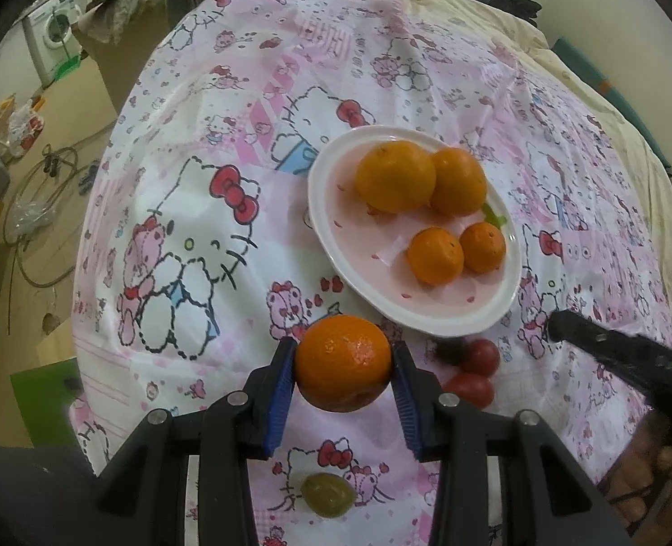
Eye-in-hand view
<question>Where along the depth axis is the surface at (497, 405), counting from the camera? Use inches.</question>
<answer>7.1 in</answer>
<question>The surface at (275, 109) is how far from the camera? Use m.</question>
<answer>0.213 m</answer>
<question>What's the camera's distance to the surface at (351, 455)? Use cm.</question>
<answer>14.9 cm</answer>
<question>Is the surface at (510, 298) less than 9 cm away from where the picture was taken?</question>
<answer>Nope</answer>
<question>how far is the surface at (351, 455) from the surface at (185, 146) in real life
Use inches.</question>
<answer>9.9 in</answer>
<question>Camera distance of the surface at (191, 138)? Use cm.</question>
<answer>18.1 cm</answer>
